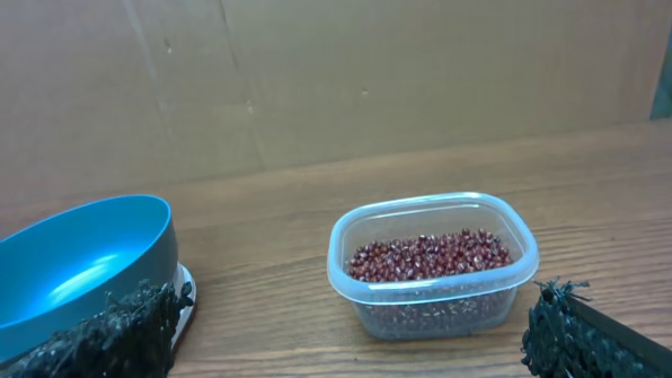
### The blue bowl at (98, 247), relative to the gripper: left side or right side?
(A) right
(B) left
(B)

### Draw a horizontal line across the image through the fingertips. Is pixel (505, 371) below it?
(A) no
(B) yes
(B)

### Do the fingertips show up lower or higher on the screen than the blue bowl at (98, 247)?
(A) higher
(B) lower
(B)

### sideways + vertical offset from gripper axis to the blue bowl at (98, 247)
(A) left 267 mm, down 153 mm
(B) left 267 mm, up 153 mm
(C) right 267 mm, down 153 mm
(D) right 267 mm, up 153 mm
(A)

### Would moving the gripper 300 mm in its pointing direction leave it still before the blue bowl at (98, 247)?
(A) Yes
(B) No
(B)

